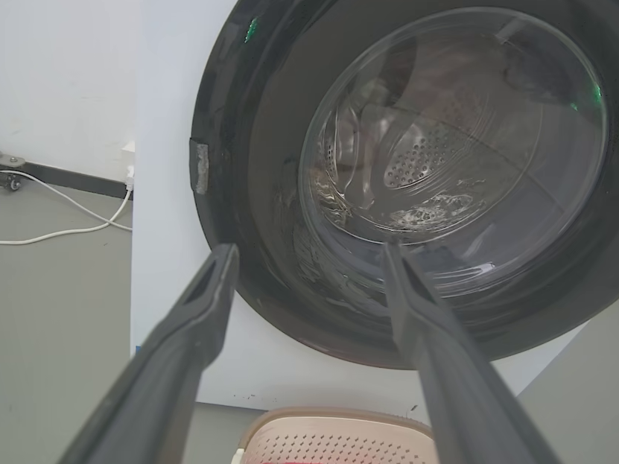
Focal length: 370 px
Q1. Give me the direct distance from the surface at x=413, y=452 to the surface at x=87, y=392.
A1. 524mm.

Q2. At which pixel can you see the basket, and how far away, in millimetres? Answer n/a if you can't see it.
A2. x=356, y=444, 535mm

